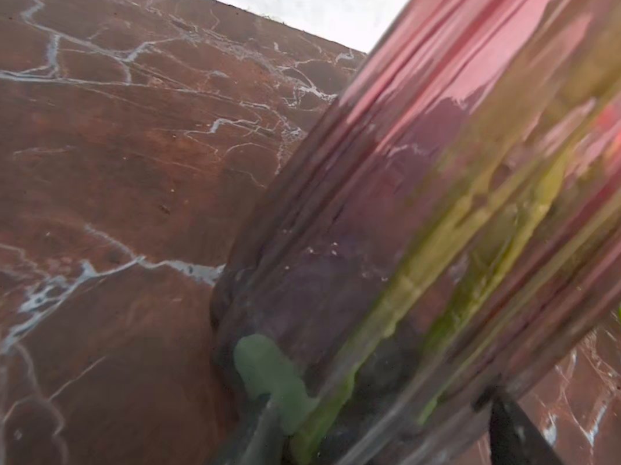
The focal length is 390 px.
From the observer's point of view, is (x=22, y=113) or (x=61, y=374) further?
(x=22, y=113)

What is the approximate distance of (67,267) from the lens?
15.5 centimetres

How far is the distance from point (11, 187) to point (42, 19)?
10.6cm

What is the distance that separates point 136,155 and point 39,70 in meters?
0.060

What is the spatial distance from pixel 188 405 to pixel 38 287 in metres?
0.061

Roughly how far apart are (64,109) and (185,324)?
110 millimetres

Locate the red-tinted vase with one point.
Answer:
(522,146)

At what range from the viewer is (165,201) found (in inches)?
7.20

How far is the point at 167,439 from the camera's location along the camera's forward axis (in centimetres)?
13.5

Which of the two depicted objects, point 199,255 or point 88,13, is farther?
point 88,13

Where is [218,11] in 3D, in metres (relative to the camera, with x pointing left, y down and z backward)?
(0.065, -0.151, -0.287)

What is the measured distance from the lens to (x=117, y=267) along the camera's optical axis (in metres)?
0.160

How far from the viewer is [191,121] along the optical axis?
21.5 centimetres

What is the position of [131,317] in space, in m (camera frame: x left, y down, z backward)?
(0.059, 0.026, -0.151)

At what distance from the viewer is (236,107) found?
23.5 cm

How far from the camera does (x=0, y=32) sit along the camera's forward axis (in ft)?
0.672

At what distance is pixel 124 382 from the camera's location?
0.140 m

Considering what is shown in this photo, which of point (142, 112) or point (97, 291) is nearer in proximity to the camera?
point (97, 291)
